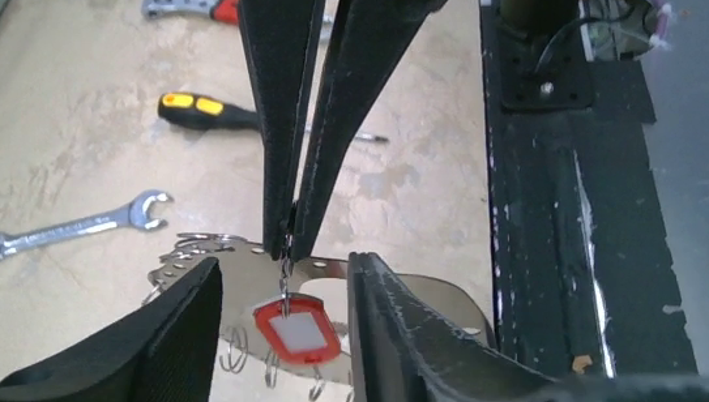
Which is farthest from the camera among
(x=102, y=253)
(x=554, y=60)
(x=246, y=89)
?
(x=246, y=89)

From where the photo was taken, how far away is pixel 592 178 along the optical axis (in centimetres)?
41.4

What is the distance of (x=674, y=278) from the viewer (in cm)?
37.1

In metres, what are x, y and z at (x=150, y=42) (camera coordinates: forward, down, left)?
(0.550, -0.161, 0.208)

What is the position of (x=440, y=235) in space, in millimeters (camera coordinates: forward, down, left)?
(411, 24, -61)

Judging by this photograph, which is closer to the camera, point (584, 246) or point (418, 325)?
point (418, 325)

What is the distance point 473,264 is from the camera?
0.397m

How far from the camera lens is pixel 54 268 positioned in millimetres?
429

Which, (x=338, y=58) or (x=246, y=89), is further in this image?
(x=246, y=89)

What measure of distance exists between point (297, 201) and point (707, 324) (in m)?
0.319

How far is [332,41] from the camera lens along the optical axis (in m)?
0.119

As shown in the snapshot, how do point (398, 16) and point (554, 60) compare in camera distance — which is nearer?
point (398, 16)

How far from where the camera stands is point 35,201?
1.522 ft

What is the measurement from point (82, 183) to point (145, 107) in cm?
9.0

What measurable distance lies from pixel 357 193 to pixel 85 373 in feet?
1.201

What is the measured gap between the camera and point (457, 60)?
0.494 m

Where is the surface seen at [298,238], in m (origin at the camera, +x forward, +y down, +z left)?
(0.148, 0.010, 0.015)

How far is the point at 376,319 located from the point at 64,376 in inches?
2.47

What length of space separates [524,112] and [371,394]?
37.0 cm

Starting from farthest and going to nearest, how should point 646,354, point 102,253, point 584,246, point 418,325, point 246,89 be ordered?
1. point 246,89
2. point 102,253
3. point 584,246
4. point 646,354
5. point 418,325

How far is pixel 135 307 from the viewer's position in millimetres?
406

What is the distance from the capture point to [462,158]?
442 millimetres

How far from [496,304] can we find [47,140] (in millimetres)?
415
